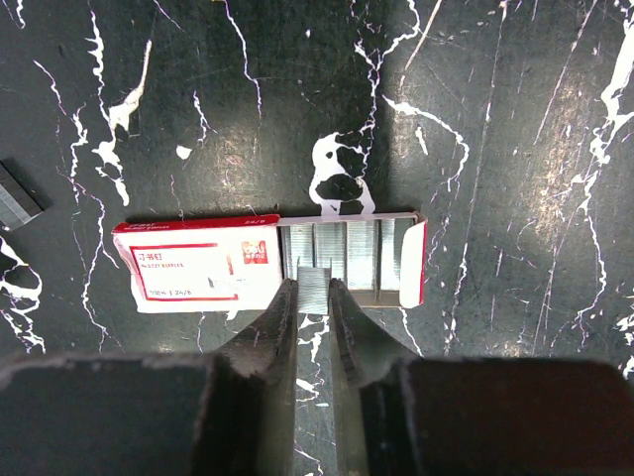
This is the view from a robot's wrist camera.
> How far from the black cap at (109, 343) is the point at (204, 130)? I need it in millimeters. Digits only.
Not in frame
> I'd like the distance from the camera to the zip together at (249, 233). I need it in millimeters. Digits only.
Not in frame
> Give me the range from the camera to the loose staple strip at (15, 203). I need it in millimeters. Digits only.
162
